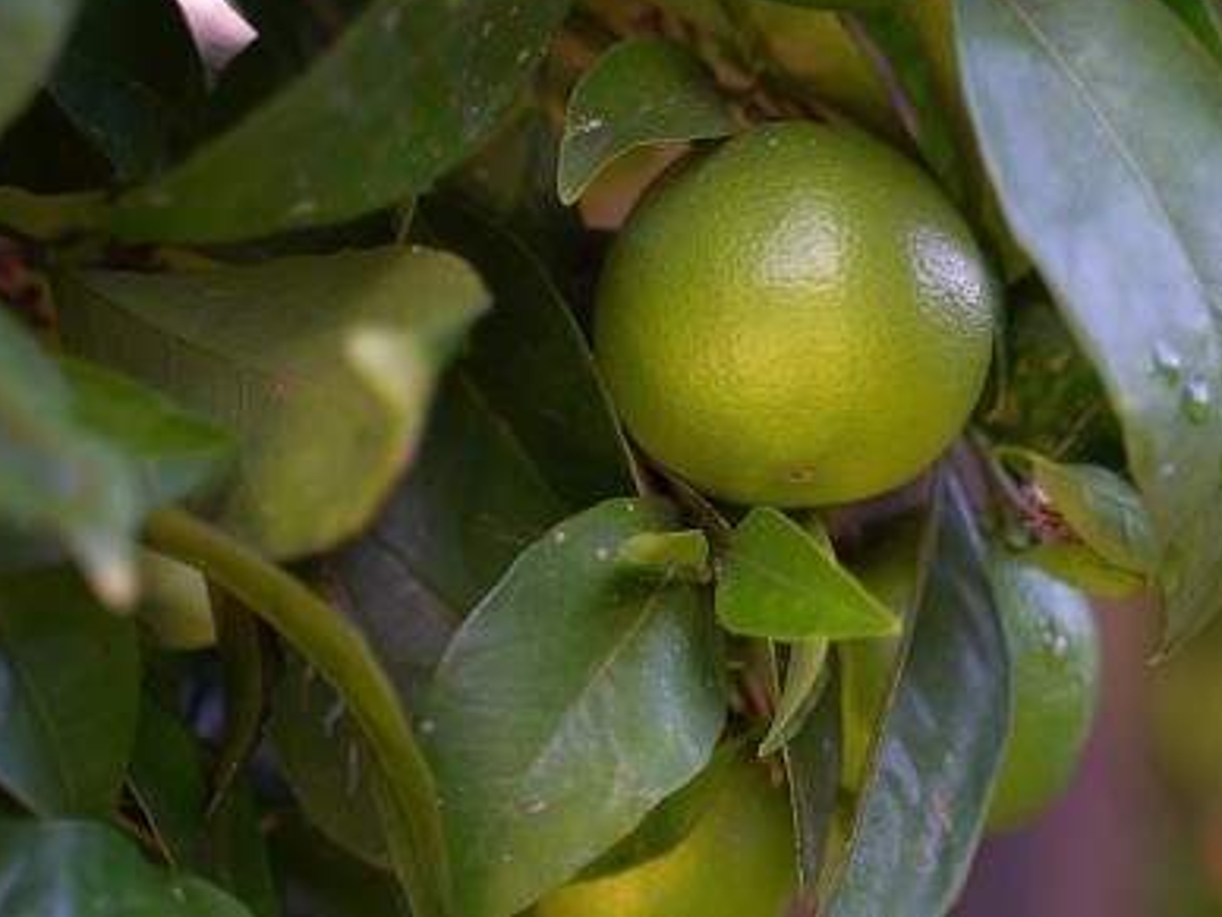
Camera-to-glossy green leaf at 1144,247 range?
55 centimetres

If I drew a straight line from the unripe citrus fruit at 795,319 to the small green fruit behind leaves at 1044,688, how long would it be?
11 centimetres

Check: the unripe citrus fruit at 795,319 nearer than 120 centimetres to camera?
Yes

